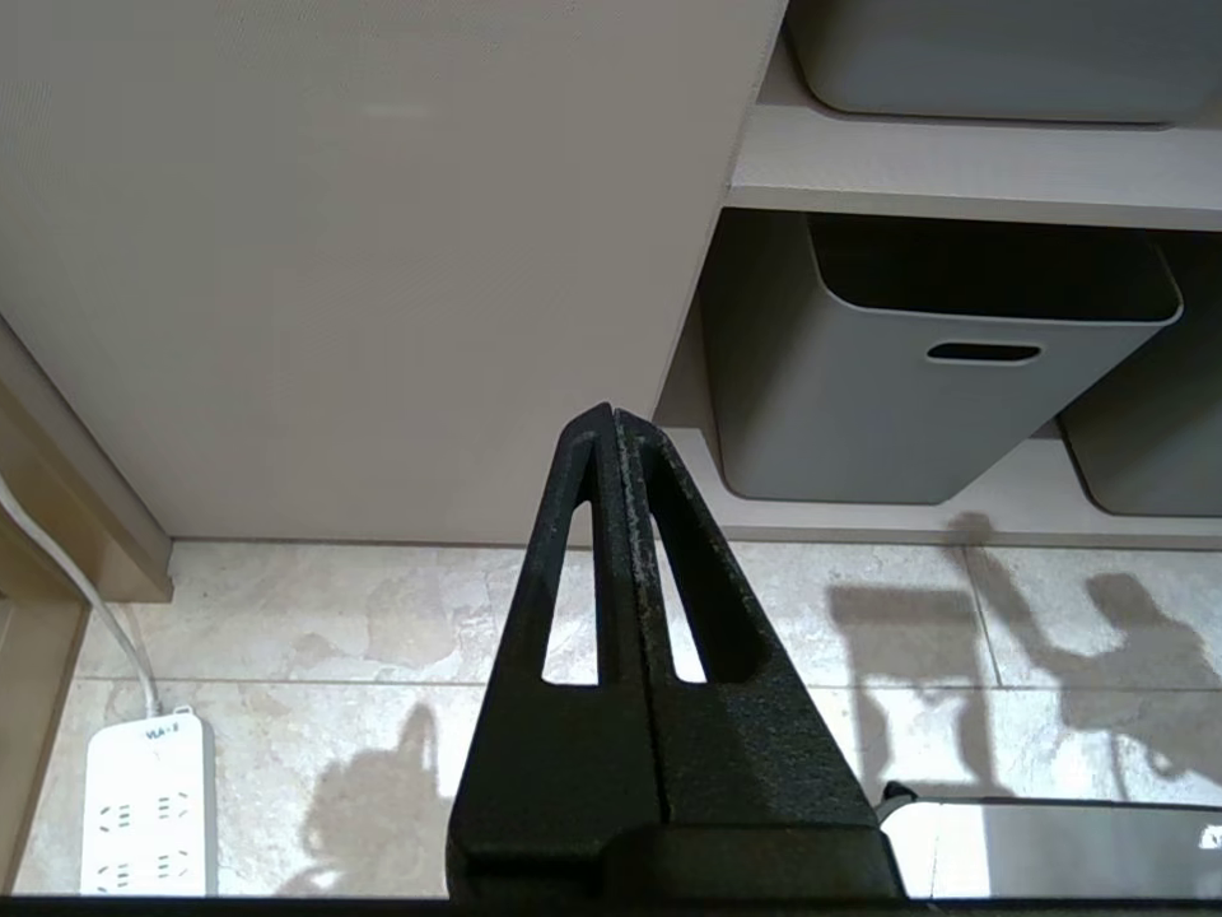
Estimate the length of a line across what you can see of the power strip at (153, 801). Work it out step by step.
Physical size ~ 10.6 cm
Opposite edges: (84, 801), (213, 801)
Size in pixels = 213 - 84 = 129 px
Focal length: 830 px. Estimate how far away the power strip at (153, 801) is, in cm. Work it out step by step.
Depth = focal length * physical size / size in pixels = 830 * 10.6 / 129 = 68.2 cm
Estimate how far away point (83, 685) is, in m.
0.75
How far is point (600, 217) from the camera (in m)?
0.44
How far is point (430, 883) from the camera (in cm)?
70.4
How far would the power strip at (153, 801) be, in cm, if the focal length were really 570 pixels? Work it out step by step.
Depth = focal length * physical size / size in pixels = 570 * 10.6 / 129 = 46.8 cm
